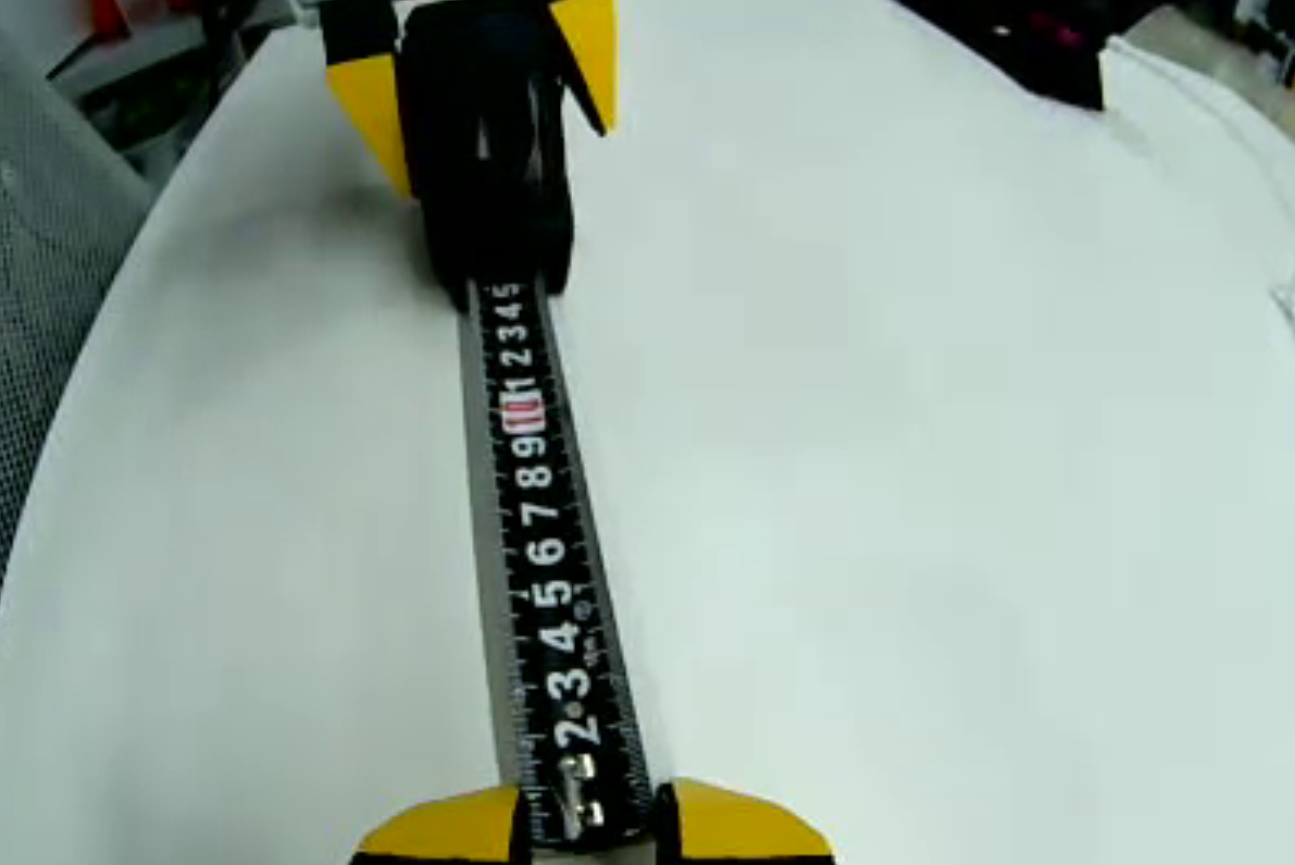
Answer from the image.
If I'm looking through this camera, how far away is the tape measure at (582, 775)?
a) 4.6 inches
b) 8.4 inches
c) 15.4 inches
a)
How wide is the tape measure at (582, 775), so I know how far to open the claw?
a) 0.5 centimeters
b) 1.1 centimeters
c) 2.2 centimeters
c)
